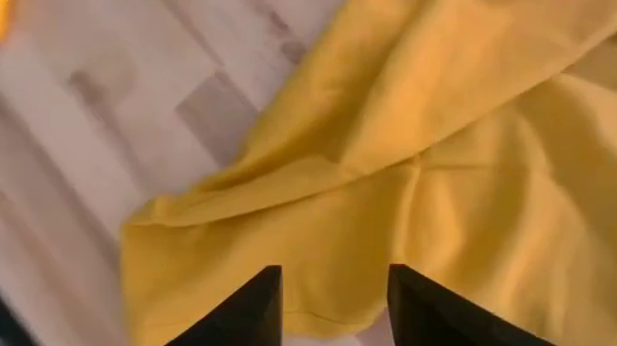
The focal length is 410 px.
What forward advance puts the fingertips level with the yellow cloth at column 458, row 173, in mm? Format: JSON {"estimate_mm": 136}
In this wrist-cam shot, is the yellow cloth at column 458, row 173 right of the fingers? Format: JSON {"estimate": true}
